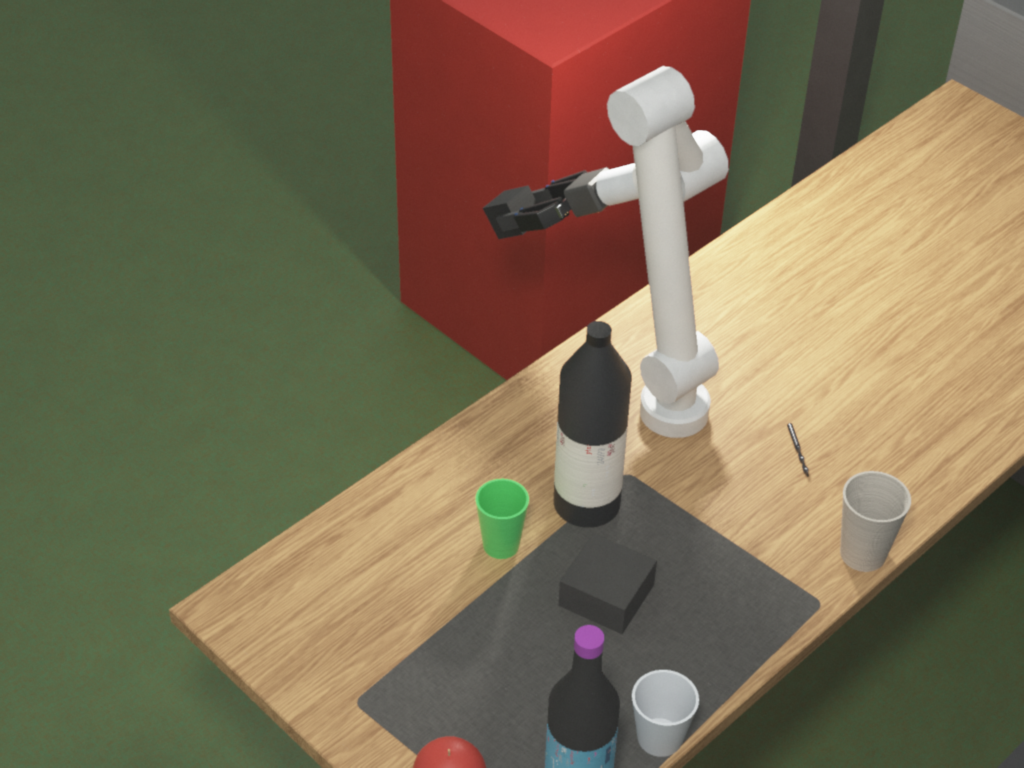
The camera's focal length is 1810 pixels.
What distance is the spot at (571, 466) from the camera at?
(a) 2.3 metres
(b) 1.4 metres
a

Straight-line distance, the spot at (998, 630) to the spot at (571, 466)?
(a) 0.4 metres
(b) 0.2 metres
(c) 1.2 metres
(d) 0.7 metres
c

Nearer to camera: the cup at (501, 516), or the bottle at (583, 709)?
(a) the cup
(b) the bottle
b

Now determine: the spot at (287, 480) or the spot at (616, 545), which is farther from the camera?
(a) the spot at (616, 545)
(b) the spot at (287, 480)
b

